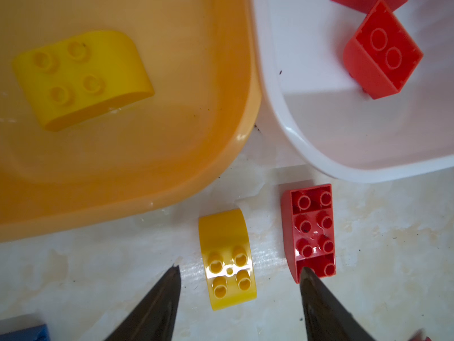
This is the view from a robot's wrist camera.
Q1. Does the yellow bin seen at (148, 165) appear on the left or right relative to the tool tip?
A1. I'd say left.

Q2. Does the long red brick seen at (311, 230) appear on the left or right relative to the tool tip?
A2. I'd say right.

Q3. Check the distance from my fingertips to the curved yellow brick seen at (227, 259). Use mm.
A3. About 32 millimeters straight-line.

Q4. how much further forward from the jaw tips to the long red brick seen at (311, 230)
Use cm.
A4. Something like 3.9 centimeters.

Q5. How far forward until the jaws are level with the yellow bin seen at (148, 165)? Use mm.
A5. Estimated 51 millimeters.

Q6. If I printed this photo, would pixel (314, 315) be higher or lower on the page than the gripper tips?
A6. In the photo, pixel (314, 315) appears lower than the gripper tips.

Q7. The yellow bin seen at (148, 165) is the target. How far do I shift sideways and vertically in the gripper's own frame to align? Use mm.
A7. Move 59 millimeters to the left and 33 millimeters up.

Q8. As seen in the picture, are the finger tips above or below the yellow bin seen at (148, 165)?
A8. In the picture, the finger tips are below the yellow bin seen at (148, 165).

